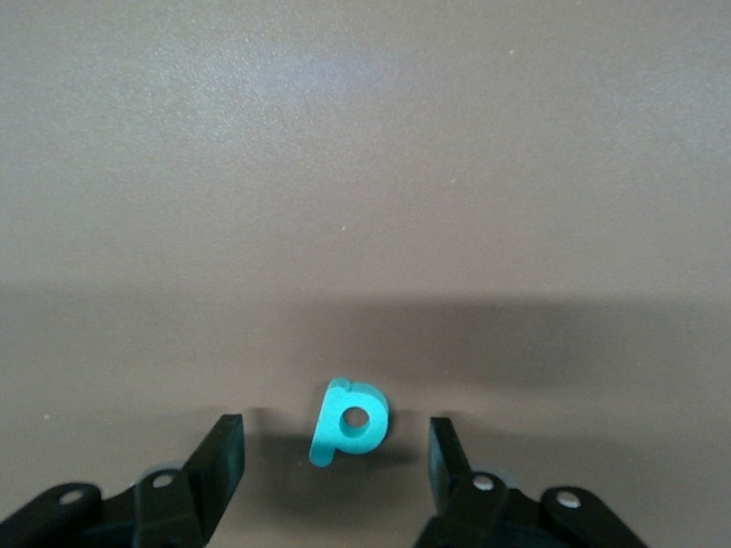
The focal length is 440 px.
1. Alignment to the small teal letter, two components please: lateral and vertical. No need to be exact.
right 0.00 m, up 0.02 m
